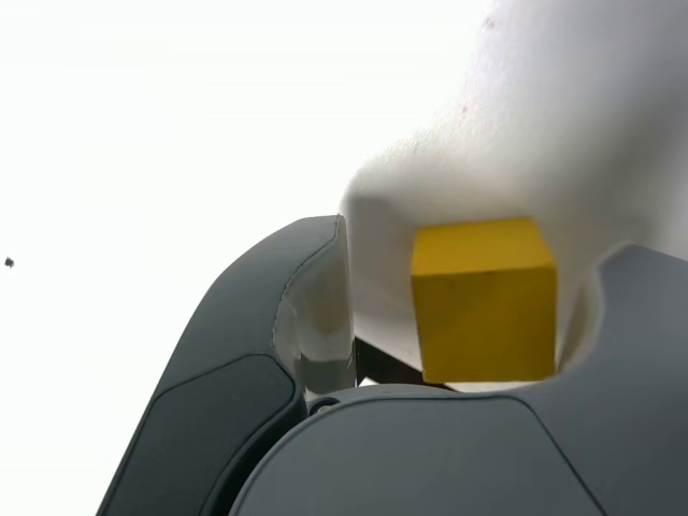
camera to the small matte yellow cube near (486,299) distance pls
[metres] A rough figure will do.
Looks like 0.12 metres.

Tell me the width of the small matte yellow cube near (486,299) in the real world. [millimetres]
About 39 millimetres.

